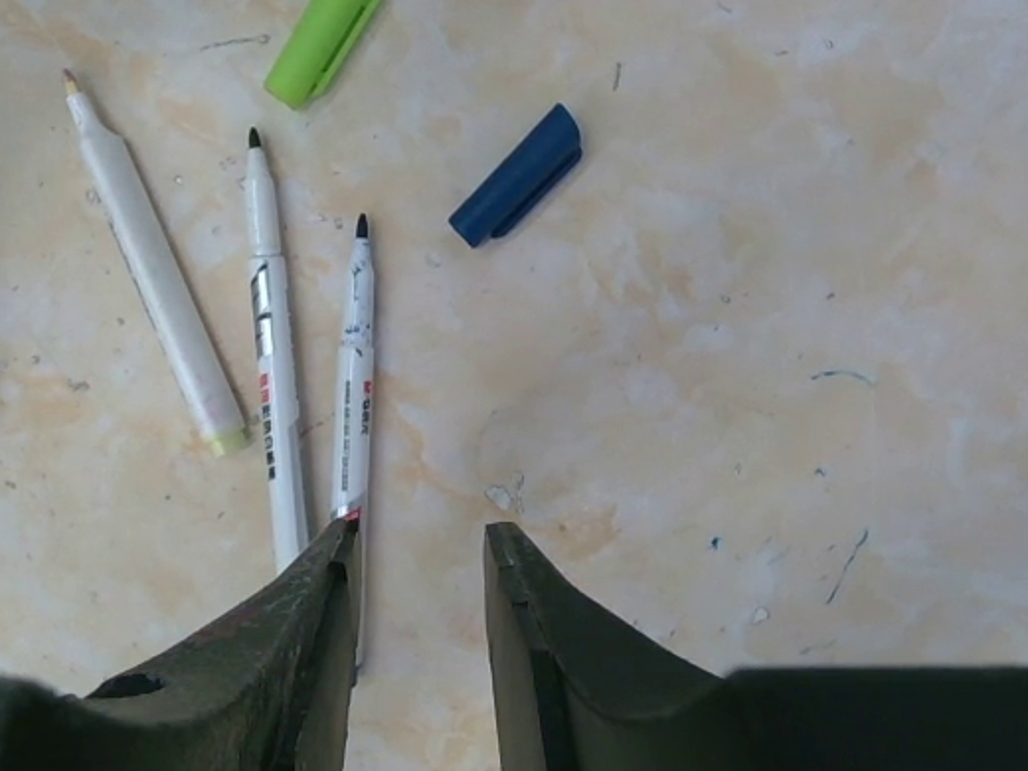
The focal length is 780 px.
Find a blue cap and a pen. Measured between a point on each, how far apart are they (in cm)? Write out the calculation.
Blue cap: pixel (526, 176), depth ~ 20.3 cm
Pen: pixel (131, 212), depth ~ 21.0 cm
Gap across the image ~ 10.7 cm
Depth gap = 21.0 - 20.3 = 0.7 cm
Distance = sqrt(gap across the image**2 + depth gap**2) = sqrt(10.7**2 + 0.7**2) = 10.7 cm
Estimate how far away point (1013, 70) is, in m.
0.203
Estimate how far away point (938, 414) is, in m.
0.216
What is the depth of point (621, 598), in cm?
22.8
